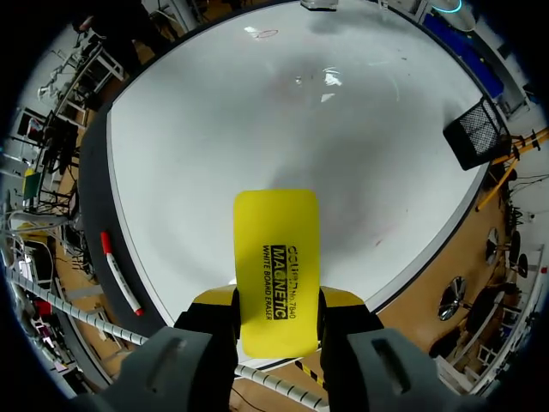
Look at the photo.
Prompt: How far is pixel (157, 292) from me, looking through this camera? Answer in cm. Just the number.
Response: 18.1

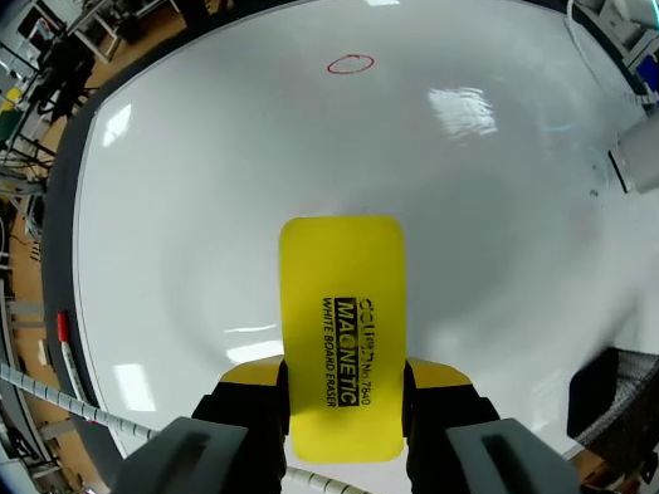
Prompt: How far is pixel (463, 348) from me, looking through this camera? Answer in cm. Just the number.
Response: 15.2

